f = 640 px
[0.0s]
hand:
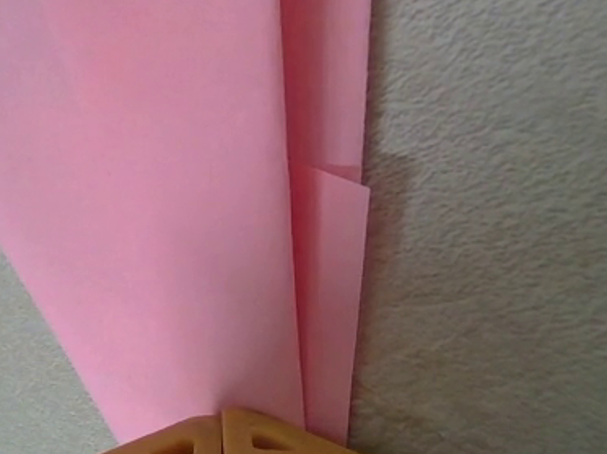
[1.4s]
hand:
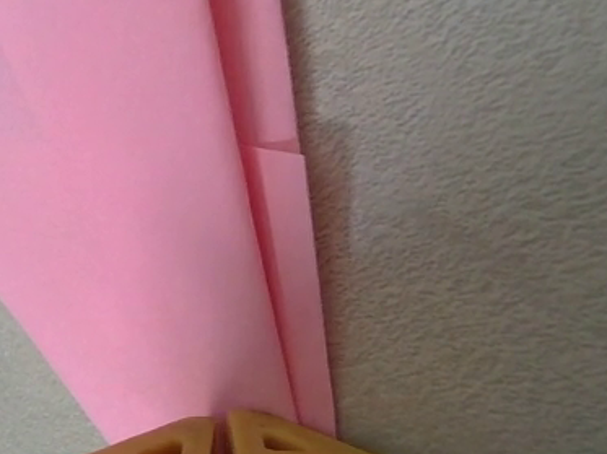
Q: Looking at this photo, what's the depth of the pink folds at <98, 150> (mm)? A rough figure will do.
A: Roughly 86 mm from the viewpoint.
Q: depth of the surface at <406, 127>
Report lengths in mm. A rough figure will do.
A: It's 66 mm away.
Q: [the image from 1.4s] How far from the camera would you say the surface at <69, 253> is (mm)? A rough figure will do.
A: 98 mm or so.
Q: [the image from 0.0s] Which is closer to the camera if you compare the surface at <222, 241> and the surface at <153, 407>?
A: The surface at <222, 241> sits closer.
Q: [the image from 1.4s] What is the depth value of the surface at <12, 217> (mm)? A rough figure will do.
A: Roughly 104 mm from the viewpoint.
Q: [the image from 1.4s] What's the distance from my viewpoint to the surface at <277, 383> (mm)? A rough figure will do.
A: Maybe 82 mm.
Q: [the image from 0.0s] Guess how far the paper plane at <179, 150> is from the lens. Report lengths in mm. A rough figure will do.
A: I'd estimate 78 mm.
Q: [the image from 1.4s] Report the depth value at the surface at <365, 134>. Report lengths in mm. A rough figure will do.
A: Roughly 69 mm from the viewpoint.
